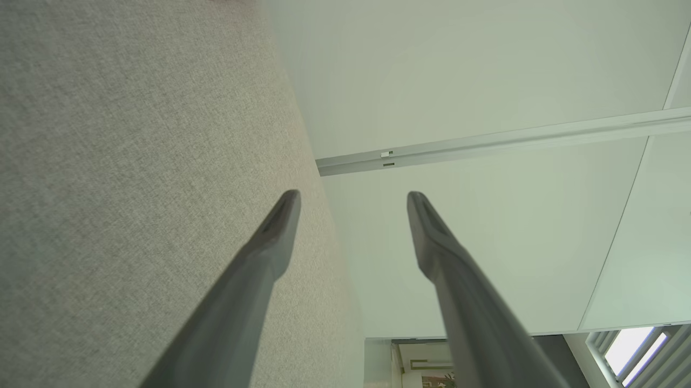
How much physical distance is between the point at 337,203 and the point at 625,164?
87.0 centimetres

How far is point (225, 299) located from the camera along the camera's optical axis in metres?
0.062

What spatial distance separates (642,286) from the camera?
98.6 cm

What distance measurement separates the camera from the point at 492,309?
0.062 metres

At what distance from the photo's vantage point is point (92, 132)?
13.0 cm

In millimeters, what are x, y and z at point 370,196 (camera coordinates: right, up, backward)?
(77, -47, -893)

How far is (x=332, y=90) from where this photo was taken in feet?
2.341

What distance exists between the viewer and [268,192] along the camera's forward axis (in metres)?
0.286

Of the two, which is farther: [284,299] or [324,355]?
[324,355]

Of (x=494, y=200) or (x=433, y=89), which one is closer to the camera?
(x=433, y=89)

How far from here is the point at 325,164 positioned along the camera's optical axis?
0.840 metres

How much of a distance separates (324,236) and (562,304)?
1.173m

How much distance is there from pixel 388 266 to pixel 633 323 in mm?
1050

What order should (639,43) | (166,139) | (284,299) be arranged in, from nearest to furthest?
1. (166,139)
2. (284,299)
3. (639,43)

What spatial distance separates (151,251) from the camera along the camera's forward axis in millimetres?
154

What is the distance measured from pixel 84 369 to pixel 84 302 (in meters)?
0.033

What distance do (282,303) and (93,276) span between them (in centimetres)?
19.2

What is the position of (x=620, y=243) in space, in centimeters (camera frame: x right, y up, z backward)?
(97.7, -21.9, -90.6)

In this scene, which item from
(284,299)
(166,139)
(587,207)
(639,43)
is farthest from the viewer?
(587,207)

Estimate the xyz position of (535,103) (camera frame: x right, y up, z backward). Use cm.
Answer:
(48.4, 20.5, -67.2)

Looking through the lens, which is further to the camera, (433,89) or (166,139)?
(433,89)

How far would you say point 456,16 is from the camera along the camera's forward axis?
595 millimetres

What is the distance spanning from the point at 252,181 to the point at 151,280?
12.6cm
